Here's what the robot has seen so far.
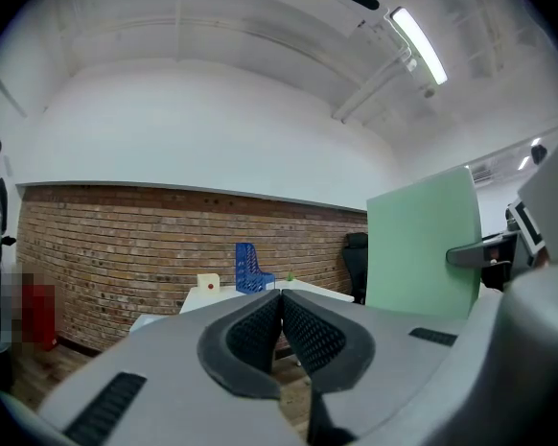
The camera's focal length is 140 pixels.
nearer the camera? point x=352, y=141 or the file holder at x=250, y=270 the file holder at x=250, y=270
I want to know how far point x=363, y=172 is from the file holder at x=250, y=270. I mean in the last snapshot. ~1.90 meters
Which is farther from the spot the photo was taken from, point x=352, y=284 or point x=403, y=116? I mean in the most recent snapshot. point x=403, y=116
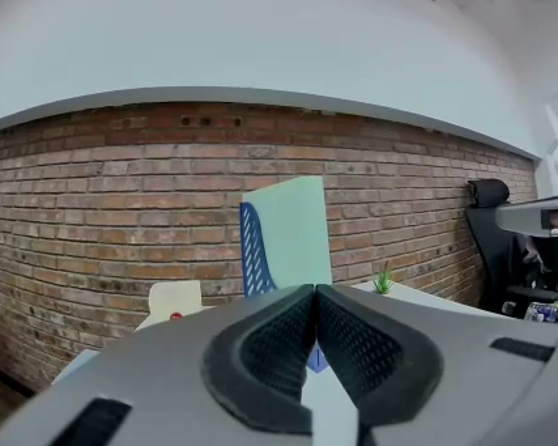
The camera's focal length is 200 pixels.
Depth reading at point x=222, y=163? ~0.67 meters
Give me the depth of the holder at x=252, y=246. ~0.45 meters
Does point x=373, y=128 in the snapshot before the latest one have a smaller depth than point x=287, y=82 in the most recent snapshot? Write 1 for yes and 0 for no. 0
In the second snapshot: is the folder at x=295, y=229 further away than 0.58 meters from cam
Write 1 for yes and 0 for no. 0
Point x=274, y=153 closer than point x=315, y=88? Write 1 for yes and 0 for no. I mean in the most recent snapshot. 0
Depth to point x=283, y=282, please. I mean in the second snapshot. ~0.37 meters
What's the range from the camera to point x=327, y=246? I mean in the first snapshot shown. ~1.45 meters
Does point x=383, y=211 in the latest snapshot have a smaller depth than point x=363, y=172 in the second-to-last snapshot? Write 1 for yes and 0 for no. 1
